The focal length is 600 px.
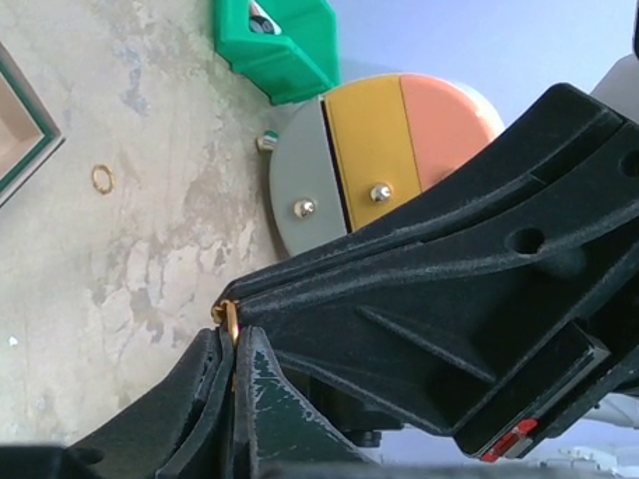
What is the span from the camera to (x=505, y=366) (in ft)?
0.58

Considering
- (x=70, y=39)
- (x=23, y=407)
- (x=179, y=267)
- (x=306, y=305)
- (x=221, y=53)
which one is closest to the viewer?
(x=306, y=305)

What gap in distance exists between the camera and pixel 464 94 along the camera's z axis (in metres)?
0.58

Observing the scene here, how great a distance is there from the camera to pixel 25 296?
35.9 centimetres

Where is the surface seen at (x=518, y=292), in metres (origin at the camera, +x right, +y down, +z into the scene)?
(0.055, 0.015, 0.175)

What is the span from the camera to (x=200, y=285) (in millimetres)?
538

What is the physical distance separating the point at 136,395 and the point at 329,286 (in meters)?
0.34

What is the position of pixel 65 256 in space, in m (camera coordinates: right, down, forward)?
(-0.174, 0.011, 0.395)

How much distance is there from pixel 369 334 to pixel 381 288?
0.01 metres

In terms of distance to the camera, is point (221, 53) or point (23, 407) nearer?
point (23, 407)

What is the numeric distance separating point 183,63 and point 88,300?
0.861 feet

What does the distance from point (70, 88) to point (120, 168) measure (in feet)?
0.23

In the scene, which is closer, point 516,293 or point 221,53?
point 516,293

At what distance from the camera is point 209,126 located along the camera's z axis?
1.933 ft

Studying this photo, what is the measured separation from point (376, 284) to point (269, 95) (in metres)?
0.60

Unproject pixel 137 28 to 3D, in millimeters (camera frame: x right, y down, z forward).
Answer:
(-157, -182, 504)

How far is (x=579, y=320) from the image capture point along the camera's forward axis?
17.2 cm

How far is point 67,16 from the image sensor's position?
1.403 ft

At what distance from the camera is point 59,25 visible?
418 millimetres

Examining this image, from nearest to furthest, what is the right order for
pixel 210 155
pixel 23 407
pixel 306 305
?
pixel 306 305
pixel 23 407
pixel 210 155

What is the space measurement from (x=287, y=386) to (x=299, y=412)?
13 mm

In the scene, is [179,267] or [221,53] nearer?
[179,267]

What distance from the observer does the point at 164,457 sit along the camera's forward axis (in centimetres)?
6.8
